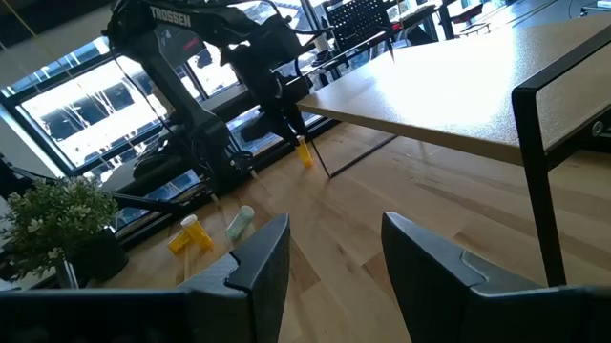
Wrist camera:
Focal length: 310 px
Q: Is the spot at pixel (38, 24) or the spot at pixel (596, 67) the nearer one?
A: the spot at pixel (596, 67)
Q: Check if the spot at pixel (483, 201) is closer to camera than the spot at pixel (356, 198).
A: yes
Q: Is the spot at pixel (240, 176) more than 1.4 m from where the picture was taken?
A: no
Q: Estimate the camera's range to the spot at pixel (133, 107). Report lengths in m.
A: about 3.139 m
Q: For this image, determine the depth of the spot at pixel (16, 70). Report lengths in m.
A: about 2.709 m
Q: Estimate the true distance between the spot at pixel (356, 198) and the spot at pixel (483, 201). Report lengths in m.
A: about 0.173 m
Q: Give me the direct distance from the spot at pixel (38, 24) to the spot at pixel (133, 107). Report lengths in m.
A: about 0.960 m
